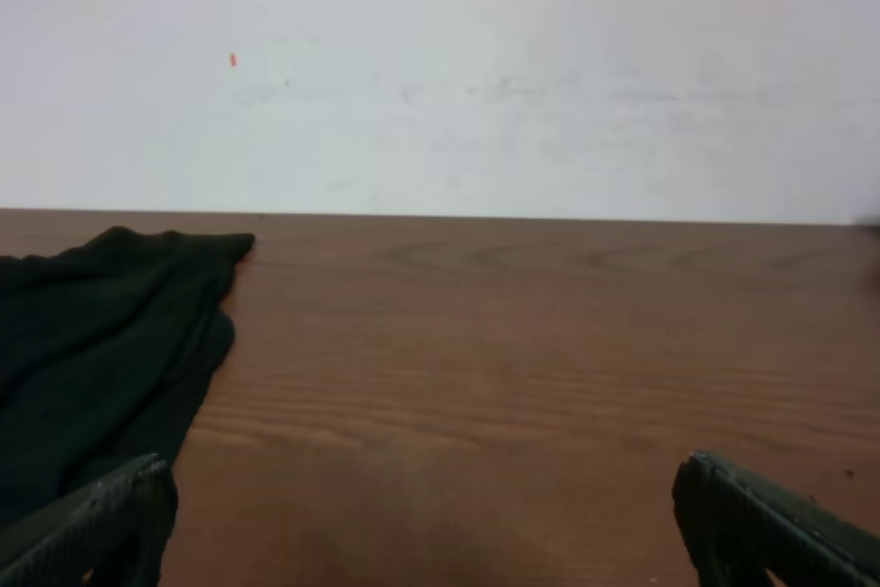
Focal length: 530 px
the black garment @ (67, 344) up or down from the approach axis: down
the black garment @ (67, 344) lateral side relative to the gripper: left
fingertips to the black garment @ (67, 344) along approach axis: 23.0 cm
